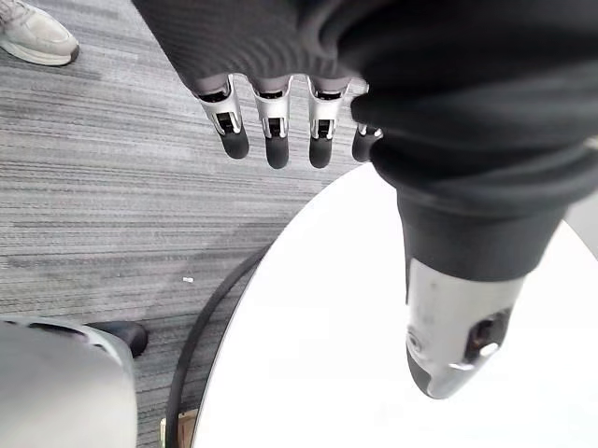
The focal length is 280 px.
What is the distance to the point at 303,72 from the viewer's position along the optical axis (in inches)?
3.32

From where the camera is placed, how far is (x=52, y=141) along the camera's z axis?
1.886 ft

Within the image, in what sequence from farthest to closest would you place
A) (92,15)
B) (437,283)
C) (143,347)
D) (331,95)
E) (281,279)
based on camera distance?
(92,15) → (143,347) → (281,279) → (331,95) → (437,283)

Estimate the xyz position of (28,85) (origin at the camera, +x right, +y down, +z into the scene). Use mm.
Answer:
(-586, -309, 583)

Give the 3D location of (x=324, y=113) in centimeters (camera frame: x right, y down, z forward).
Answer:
(1.0, -6.8, 16.2)

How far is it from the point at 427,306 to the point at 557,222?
0.037 m

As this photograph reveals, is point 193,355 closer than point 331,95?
No

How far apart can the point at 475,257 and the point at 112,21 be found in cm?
98.6

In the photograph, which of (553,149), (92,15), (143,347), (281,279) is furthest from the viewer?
(92,15)

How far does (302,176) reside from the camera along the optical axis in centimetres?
81.9

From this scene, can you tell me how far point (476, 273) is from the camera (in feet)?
0.227

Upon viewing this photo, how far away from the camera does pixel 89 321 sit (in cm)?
51.8

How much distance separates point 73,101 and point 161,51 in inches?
10.18

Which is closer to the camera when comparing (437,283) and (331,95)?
(437,283)

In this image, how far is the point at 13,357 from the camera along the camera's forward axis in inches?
7.31

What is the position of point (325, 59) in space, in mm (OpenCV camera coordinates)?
(5, -46, 76)

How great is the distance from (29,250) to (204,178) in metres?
0.351

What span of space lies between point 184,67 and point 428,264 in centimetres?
9.6

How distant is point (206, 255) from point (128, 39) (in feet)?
1.921

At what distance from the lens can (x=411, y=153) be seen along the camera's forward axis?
65 mm

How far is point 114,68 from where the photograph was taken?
674 mm

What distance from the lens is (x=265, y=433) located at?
24.0 centimetres

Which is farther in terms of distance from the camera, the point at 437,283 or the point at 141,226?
the point at 141,226
